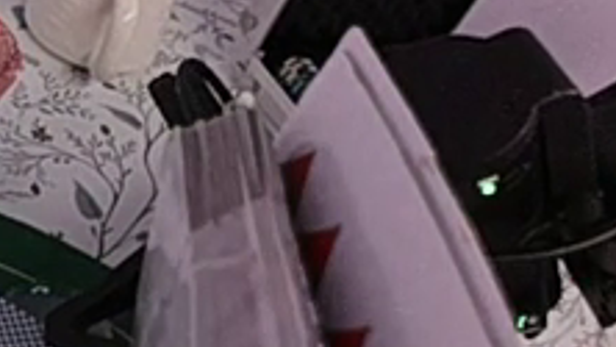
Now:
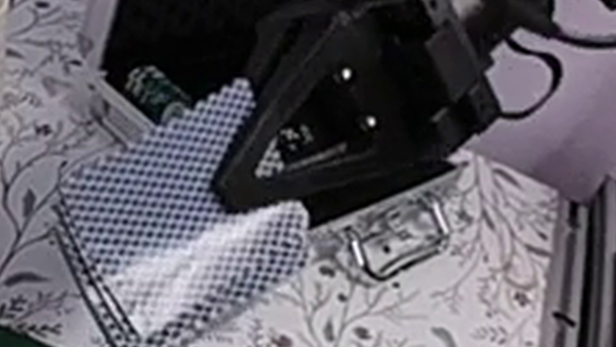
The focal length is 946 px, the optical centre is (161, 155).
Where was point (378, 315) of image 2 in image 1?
out of view
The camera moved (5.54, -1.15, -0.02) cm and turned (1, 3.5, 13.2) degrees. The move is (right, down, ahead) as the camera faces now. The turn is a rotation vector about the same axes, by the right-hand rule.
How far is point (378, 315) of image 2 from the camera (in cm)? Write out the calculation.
Same point in image 1: out of view, so can't triangulate
Estimated depth ≈ 58.9 cm
